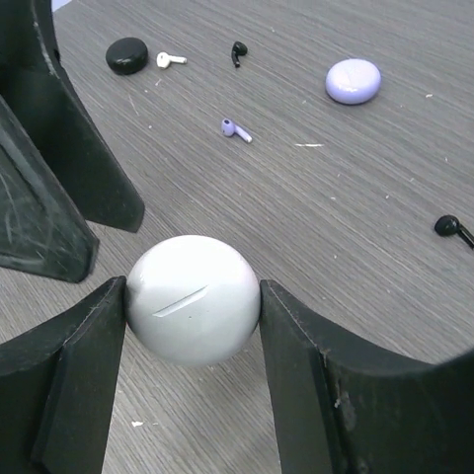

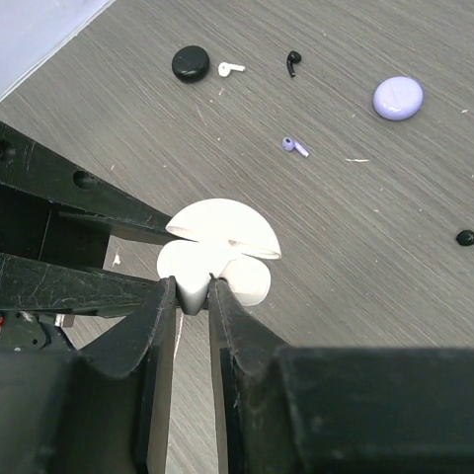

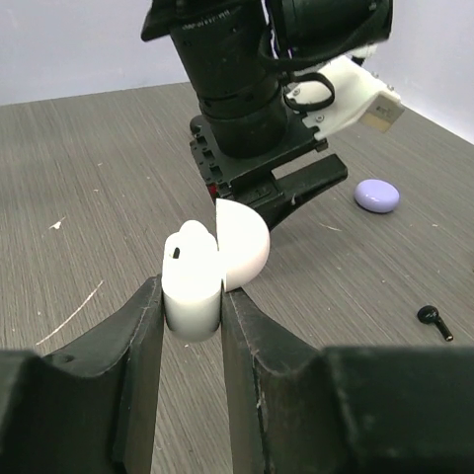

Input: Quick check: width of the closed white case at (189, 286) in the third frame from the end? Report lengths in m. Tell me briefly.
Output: About 0.047 meters across.
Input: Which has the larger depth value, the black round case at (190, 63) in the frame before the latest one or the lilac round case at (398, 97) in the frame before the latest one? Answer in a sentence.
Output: The black round case is the more distant one.
